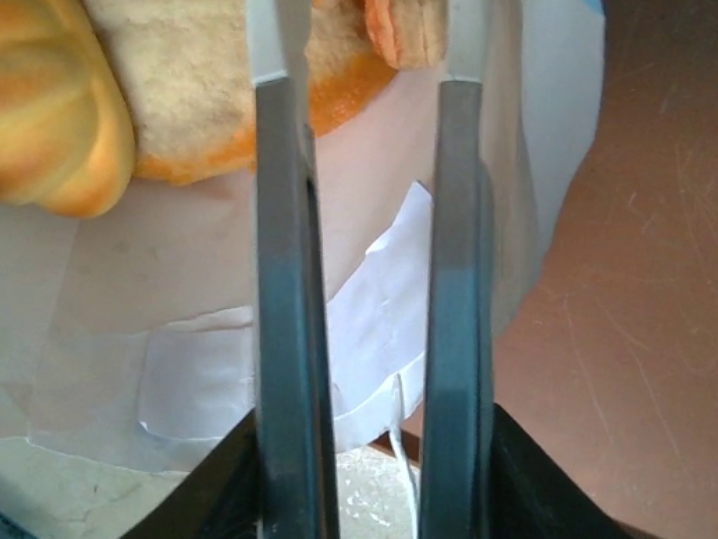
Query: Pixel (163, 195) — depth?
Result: 22 cm from the camera.
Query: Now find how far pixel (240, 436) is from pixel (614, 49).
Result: Straight line: 23 cm.
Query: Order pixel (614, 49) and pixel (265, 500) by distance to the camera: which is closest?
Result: Pixel (265, 500) is nearer the lens.
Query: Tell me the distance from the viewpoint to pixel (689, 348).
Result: Roughly 23 cm.
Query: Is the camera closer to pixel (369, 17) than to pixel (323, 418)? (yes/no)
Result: no
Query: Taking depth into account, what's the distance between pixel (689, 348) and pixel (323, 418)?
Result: approx 21 cm
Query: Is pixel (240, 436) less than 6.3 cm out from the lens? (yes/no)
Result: no
